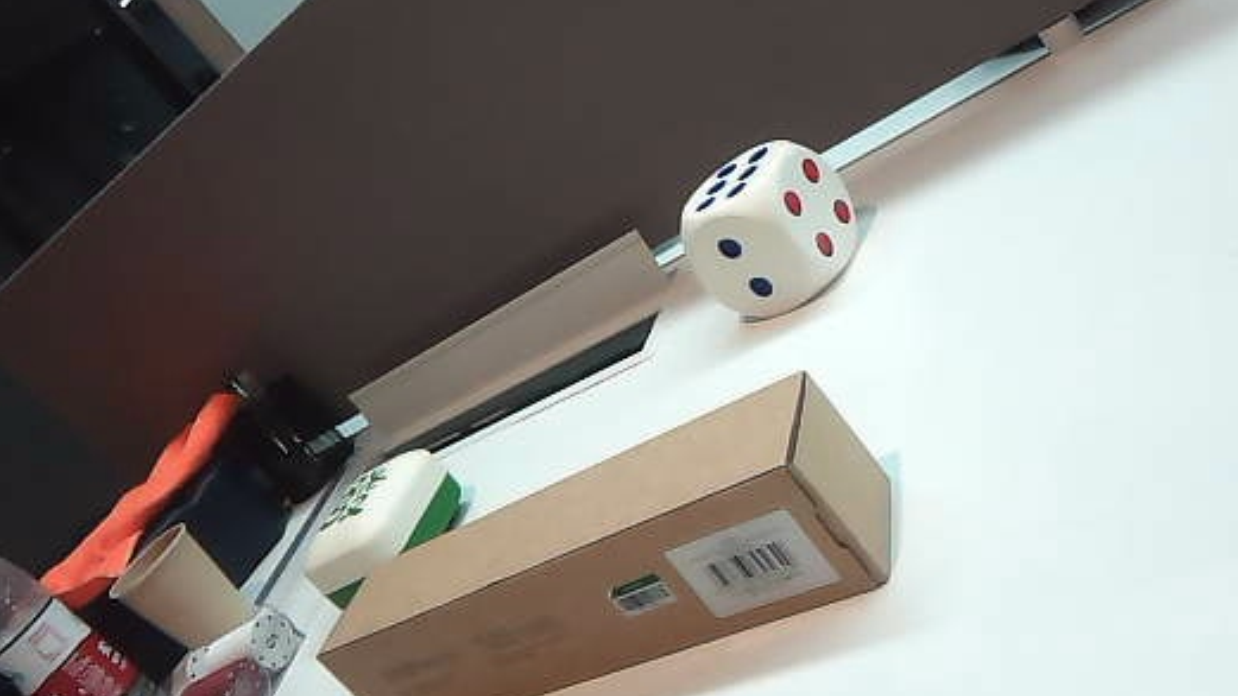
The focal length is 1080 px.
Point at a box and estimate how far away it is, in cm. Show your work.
Pixel: (611, 554)
Opposite edges: (564, 480), (647, 661)
Span in pixels = sqrt((647 - 564)**2 + (661 - 480)**2) = 199 px
Actual span ~ 9.0 cm
Depth = focal length * actual span / span in pixels = 1080 * 9.0 / 199 = 48.8 cm
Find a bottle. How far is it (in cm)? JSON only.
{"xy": [27, 642], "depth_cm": 79.3}
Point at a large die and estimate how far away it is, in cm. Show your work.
Pixel: (773, 226)
Opposite edges: (697, 279), (843, 182)
Span in pixels = sqrt((843 - 697)**2 + (279 - 182)**2) = 175 px
Actual span ~ 10.9 cm
Depth = focal length * actual span / span in pixels = 1080 * 10.9 / 175 = 67.3 cm
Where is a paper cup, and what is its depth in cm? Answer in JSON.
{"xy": [184, 585], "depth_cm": 85.5}
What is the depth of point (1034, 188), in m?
0.587
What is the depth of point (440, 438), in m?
0.939
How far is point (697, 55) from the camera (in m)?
0.773
